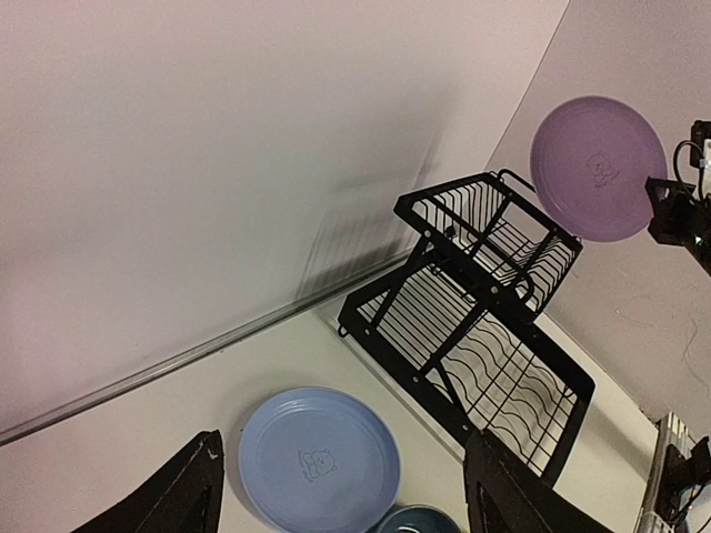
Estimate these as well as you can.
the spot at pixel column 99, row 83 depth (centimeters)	20.8
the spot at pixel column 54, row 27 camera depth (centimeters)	15.7
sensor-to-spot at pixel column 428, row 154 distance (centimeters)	60.6
